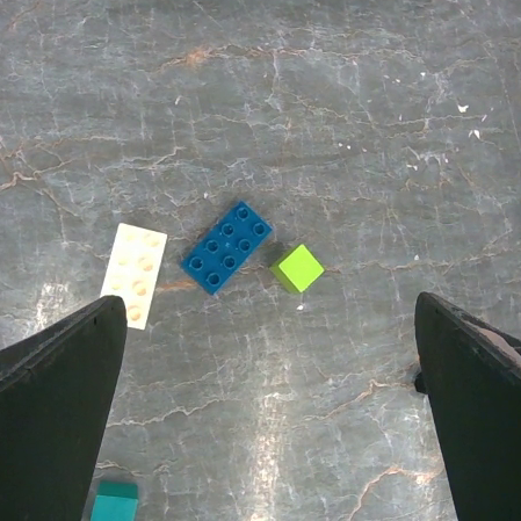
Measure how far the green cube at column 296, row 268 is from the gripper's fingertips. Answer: 19.9 cm.
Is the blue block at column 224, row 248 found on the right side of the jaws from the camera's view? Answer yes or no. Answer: No.
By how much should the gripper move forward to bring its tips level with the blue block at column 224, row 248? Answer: 14.0 cm.
